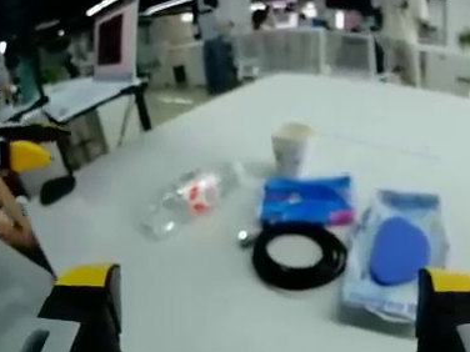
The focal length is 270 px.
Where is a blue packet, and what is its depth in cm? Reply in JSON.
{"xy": [305, 200], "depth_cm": 37.5}
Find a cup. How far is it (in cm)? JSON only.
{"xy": [291, 137], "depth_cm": 44.8}
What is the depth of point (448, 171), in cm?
41.9
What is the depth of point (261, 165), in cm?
50.3
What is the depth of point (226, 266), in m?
0.299
